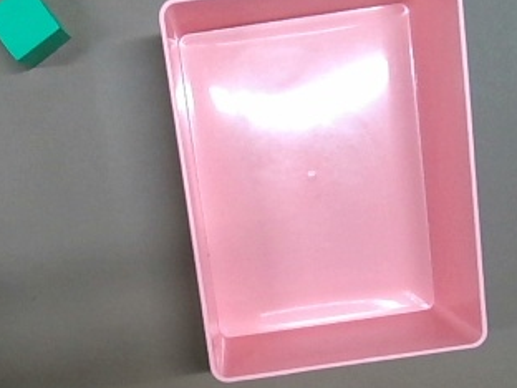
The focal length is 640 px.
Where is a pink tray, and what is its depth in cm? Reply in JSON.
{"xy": [322, 101], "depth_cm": 61.4}
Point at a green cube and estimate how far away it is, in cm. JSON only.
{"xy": [30, 32], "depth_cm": 55.5}
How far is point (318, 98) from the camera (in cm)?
61.4
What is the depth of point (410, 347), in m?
0.58
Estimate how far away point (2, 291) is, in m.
0.65
